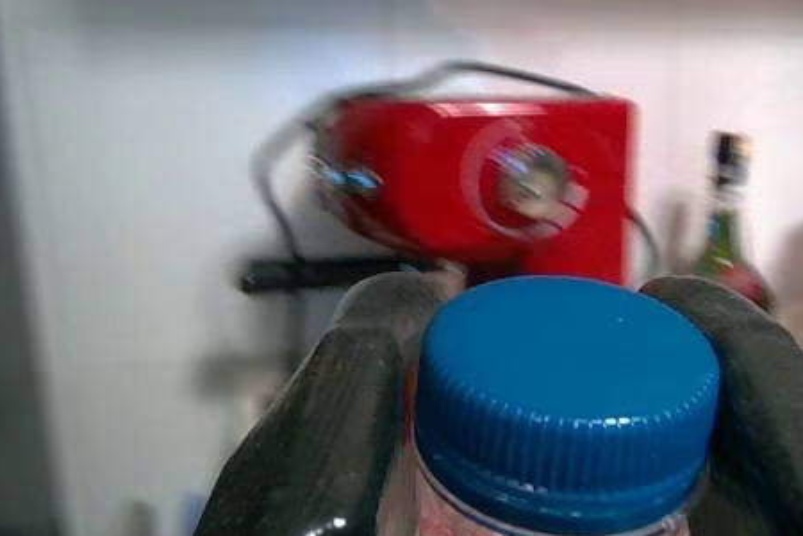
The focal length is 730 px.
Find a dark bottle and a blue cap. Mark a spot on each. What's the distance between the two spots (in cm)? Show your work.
Dark bottle: pixel (723, 263), depth ≈ 64.7 cm
Blue cap: pixel (570, 390), depth ≈ 6.5 cm
Offset in the image plane ≈ 20.4 cm
Depth offset = 64.7 - 6.5 = 58.2 cm
Total distance = √(offset in the image plane² + depth offset²) = √(20.4² + 58.2²) = 61.7 cm
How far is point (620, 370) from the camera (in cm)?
6.8
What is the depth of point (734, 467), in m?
0.07
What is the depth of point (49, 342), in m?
0.58
